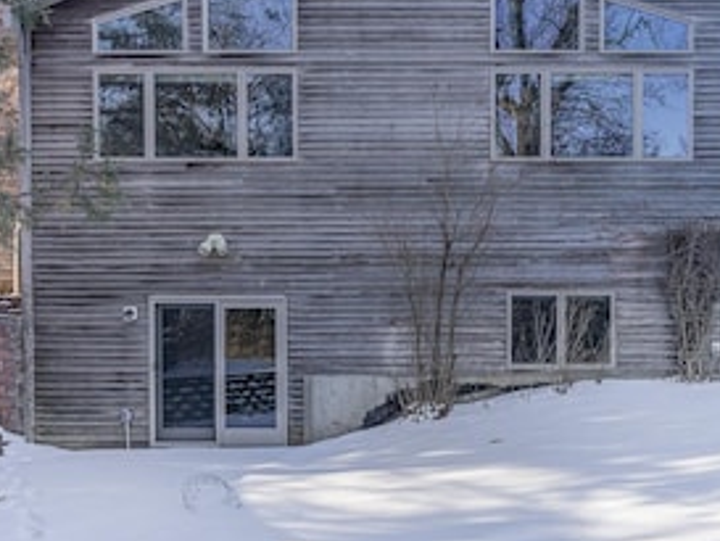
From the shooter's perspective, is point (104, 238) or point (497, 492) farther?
point (104, 238)

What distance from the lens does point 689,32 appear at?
33.6 feet

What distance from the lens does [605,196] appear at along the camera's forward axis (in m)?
10.2

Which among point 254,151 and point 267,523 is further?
point 254,151

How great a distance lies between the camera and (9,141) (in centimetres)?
524

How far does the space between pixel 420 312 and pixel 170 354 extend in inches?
116

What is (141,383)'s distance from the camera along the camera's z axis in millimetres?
10618

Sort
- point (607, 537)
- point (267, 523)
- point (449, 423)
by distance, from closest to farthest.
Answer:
1. point (607, 537)
2. point (267, 523)
3. point (449, 423)

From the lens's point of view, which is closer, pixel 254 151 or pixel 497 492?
pixel 497 492

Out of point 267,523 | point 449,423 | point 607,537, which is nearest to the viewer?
point 607,537

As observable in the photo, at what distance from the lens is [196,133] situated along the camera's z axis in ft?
35.2

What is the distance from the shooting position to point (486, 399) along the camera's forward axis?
1003 centimetres

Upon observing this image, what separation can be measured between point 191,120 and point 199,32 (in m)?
1.01

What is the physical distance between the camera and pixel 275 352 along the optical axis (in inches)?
415

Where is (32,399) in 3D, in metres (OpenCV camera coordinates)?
(-3.67, 1.50, 10.67)

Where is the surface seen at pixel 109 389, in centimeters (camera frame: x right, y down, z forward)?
(-283, 139, 1065)

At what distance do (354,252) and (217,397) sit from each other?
2.33m

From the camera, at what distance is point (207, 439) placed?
1059 centimetres

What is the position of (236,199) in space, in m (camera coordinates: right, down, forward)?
(-1.37, -0.79, 10.59)

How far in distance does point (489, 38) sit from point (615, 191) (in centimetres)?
230

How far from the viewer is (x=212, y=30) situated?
35.5 feet

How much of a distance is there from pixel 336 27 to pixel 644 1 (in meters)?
3.61

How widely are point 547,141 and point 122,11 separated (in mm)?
5076
